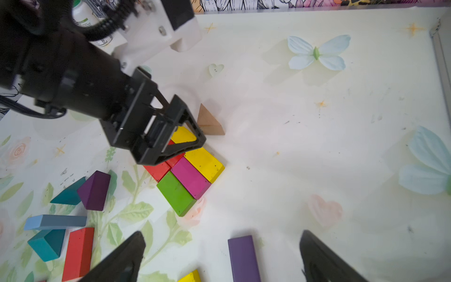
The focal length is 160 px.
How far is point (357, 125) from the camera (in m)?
0.223
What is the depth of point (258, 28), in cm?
35.0
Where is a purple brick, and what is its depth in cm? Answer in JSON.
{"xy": [244, 259], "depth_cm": 18.2}
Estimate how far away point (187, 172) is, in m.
0.238
